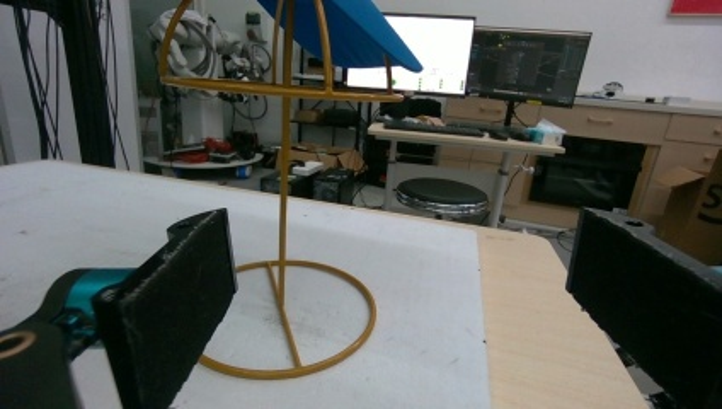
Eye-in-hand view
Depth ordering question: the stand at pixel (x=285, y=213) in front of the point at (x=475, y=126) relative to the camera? Yes
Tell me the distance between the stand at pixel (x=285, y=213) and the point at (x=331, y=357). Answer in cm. About 10.6 centimeters
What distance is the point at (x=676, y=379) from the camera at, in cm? About 6.8 centimeters
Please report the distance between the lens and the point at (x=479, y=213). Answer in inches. About 47.6 inches
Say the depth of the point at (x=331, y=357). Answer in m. About 0.254 meters
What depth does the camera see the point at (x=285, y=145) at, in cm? About 26.5 centimeters
